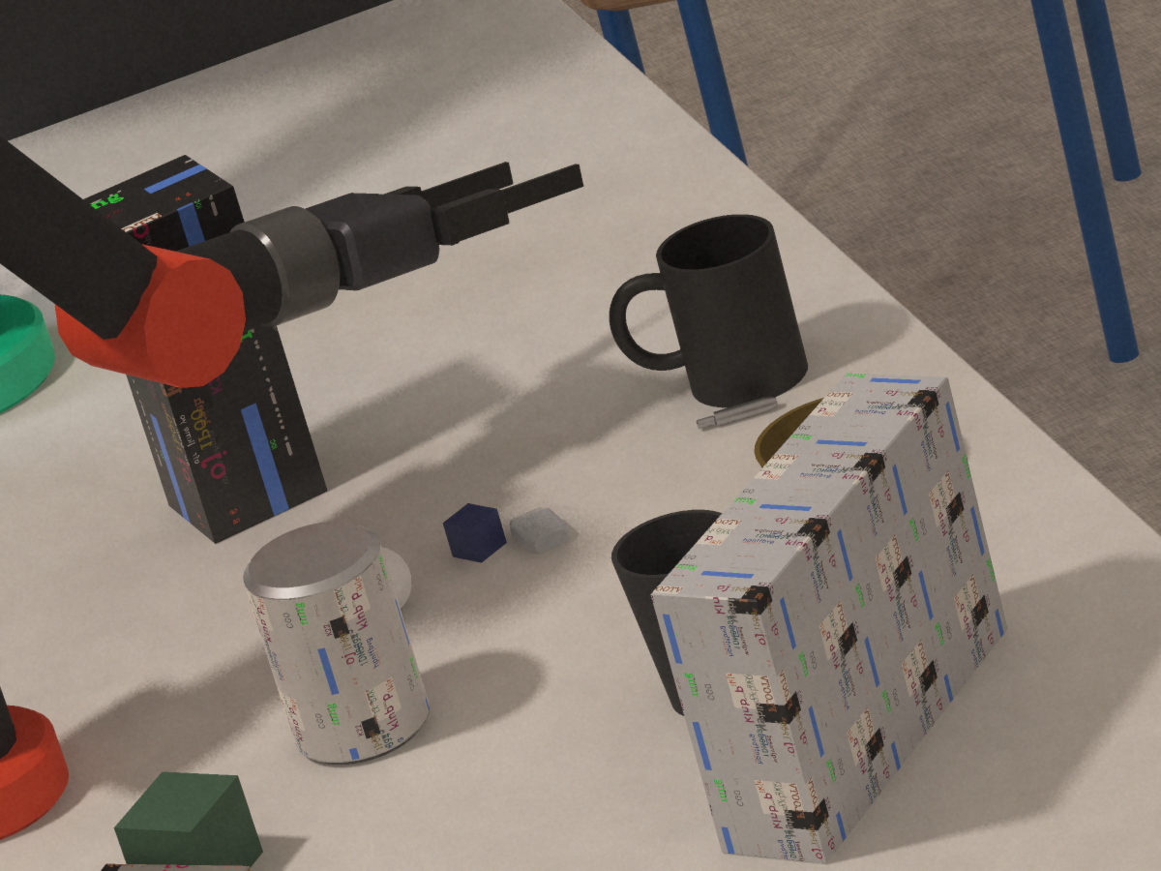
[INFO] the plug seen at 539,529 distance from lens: 2.63 m
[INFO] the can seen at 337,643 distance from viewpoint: 2.44 m
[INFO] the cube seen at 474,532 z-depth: 2.63 m
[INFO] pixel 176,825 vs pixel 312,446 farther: Pixel 312,446
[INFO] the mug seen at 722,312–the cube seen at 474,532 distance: 0.20 m
